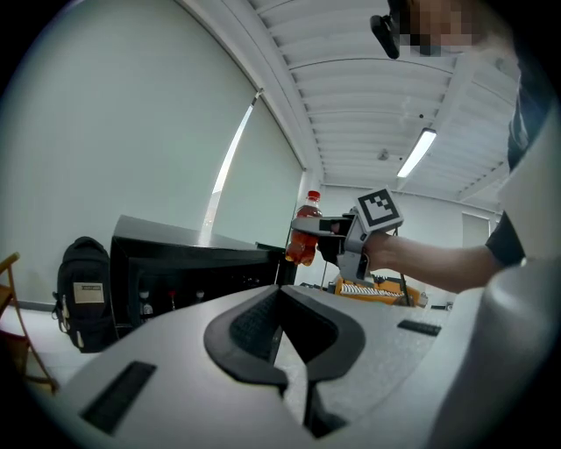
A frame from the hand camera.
Question: How far into the scene is the bottle seen at column 303, row 248, counting from the camera in metres? It may not be in the frame, in which case answer 'NOT_FOUND'.
Answer: 0.24

Question: What's the distance from my viewpoint to the surface at column 387, row 272 in metres?
Answer: 2.61

Question: Compare the surface at column 365, row 170 with the surface at column 284, row 134: which one is closer to the camera?
Answer: surface at column 284, row 134

